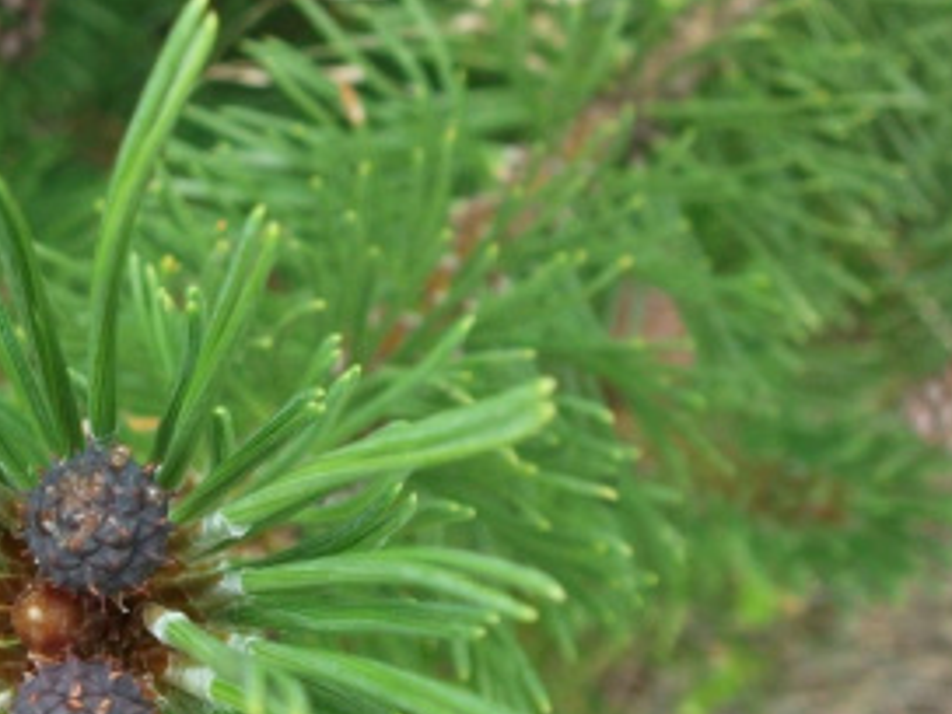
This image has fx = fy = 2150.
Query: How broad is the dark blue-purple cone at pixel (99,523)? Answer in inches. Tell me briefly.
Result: It measures about 0.5 in.
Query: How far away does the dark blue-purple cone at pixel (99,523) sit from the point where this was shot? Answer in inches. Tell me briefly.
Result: I'd estimate 7.4 in.
